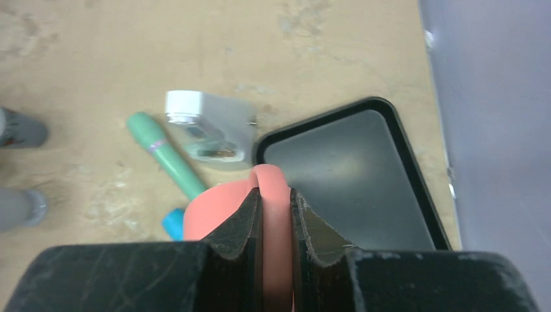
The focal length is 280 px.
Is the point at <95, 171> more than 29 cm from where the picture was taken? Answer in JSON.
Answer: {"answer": true}
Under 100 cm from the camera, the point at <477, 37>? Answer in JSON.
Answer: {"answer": true}
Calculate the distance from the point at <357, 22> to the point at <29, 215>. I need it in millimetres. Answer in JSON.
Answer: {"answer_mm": 640}
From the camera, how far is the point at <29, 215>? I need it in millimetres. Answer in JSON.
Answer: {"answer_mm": 462}
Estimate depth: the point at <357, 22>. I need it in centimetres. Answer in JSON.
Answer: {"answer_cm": 48.4}
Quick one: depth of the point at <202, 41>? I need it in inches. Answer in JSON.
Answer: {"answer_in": 19.6}
